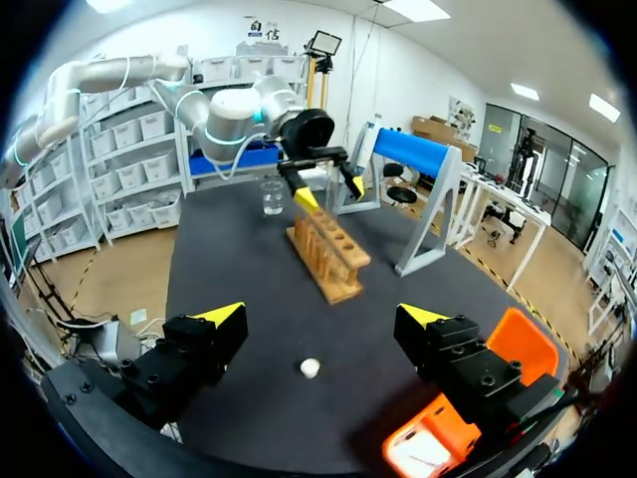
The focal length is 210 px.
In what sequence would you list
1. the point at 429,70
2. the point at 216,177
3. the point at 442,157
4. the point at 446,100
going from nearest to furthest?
the point at 442,157 < the point at 216,177 < the point at 429,70 < the point at 446,100

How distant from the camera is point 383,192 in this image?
255.9 cm

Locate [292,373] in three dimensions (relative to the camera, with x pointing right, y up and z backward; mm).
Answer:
(-42, -195, -241)

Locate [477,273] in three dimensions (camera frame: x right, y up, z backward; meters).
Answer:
(0.391, -0.103, -0.419)

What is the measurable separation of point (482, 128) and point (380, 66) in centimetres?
389.8

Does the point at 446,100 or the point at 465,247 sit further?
the point at 446,100

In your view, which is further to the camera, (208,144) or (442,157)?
(208,144)

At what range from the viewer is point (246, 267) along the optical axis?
0.415m

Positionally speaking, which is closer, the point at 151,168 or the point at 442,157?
the point at 442,157

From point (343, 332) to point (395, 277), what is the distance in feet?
0.566

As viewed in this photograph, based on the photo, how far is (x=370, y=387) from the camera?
0.224m

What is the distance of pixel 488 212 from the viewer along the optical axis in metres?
2.464

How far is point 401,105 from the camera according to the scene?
276.4cm

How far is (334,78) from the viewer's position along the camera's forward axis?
2158 mm

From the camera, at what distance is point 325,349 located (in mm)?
278

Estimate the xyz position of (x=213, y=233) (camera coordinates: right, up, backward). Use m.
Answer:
(-0.291, -0.002, -0.507)

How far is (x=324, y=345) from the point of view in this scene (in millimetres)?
284

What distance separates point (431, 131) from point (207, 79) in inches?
128.05

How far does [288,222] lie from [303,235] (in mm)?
141

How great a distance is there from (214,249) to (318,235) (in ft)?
0.847

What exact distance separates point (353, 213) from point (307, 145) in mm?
338

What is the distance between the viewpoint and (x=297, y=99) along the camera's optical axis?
372 millimetres

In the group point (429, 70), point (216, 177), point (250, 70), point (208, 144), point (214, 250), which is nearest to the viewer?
point (208, 144)
